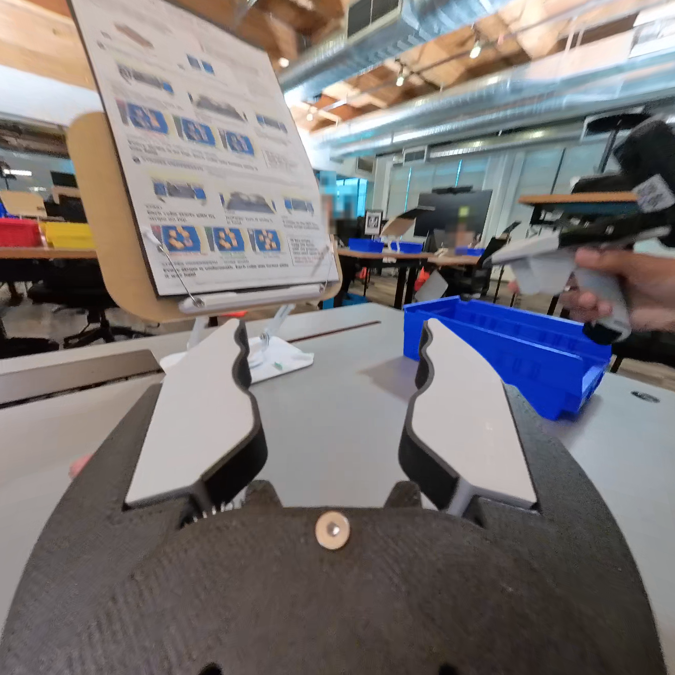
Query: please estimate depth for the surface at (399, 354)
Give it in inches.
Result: Approximately 23.3 in.
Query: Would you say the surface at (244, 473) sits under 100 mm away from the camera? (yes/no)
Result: Yes
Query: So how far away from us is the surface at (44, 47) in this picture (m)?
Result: Somewhere near 4.183 m.
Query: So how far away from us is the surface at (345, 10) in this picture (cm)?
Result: Depth: 307.0 cm.
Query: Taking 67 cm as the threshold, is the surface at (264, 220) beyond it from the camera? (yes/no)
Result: No
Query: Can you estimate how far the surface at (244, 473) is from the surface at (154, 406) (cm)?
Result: They're about 3.3 cm apart.
